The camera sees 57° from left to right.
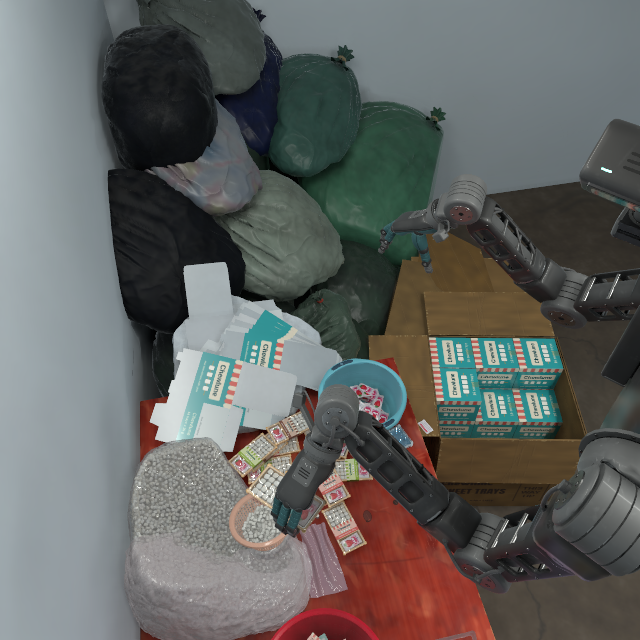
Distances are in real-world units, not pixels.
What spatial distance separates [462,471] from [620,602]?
2.531 feet

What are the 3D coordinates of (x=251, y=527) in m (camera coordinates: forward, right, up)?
(1.583, -0.183, -0.553)

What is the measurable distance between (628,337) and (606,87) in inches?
124.44

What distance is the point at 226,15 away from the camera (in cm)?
245.5

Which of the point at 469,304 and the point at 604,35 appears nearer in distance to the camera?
the point at 469,304

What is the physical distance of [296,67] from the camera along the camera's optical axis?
8.820ft

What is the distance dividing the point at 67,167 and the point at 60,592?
1.01 metres

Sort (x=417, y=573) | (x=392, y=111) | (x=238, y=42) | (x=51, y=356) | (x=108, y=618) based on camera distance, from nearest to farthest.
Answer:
(x=51, y=356) → (x=108, y=618) → (x=417, y=573) → (x=238, y=42) → (x=392, y=111)

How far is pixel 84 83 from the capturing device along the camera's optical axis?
6.211 ft

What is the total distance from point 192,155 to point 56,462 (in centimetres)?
128.3

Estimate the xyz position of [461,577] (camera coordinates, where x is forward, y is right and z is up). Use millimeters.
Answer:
(1553, 370, -674)

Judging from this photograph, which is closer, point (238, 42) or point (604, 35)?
point (238, 42)

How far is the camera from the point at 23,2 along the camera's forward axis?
53.95 inches

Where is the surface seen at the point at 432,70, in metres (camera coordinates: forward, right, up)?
(3.098, 0.587, 1.302)

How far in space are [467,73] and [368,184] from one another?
3.413ft

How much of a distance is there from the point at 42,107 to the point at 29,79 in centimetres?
7.6

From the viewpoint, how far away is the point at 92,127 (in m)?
1.91

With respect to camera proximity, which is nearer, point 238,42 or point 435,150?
point 238,42

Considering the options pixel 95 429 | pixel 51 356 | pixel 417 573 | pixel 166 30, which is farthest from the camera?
pixel 166 30

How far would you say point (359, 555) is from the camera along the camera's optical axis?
1.60 m

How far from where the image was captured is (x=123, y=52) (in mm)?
2075

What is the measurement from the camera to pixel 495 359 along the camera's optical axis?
88.99 inches

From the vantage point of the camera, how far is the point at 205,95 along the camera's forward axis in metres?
2.06
